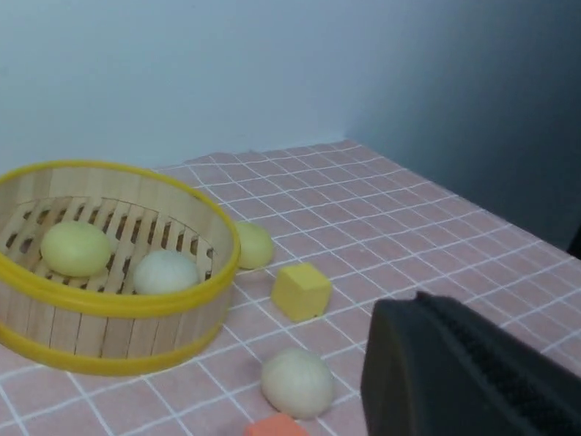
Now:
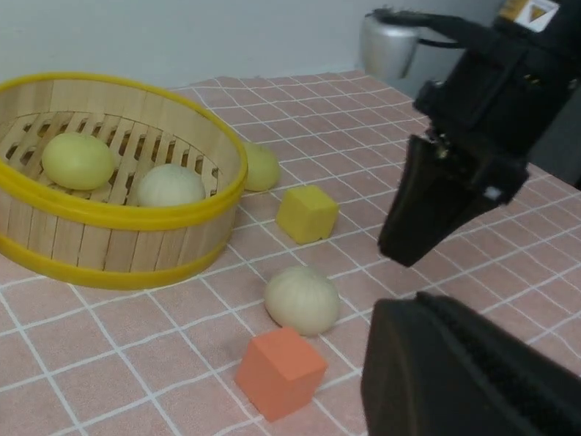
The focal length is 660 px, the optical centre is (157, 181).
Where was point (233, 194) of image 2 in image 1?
[227, 277]
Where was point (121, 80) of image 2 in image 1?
[117, 165]
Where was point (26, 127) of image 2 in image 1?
[26, 214]
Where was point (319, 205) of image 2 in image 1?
[312, 284]
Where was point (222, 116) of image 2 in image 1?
[216, 193]
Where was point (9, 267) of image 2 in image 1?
[8, 357]
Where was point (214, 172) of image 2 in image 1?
[209, 252]
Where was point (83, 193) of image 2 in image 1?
[80, 279]
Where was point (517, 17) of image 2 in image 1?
moved
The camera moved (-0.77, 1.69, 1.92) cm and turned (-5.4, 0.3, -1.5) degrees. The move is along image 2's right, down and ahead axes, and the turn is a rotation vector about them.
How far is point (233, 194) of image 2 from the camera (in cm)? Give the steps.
Same point in image 1: (227, 277)
Lens distortion: small
Corrected for the turn = (227, 277) rotated by (5.4, -0.3, 1.5) degrees = (221, 216)
Shift in y = 216 - 194 = 22 px
Pixels from centre = 216 - 181 = 35 px
Depth = (focal length * move down - pixels from centre * move ahead) / shift = (660 * 1.69 - 35 * 1.92) / 22 = (1115.4 - 67.2) / 22 = 1048.2 / 22 = 47.6 cm
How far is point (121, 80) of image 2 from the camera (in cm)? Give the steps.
Same point in image 1: (117, 165)
Lens distortion: small
Corrected for the turn = (117, 165) rotated by (5.4, -0.3, 1.5) degrees = (114, 101)
Shift in y = 101 - 80 = 21 px
Pixels from centre = 101 - 181 = -80 px
Depth = (focal length * move down - pixels from centre * move ahead) / shift = (660 * 1.69 - (-80) * 1.92) / 21 = (1115.4 - (-153.6)) / 21 = 1269 / 21 = 60.4 cm
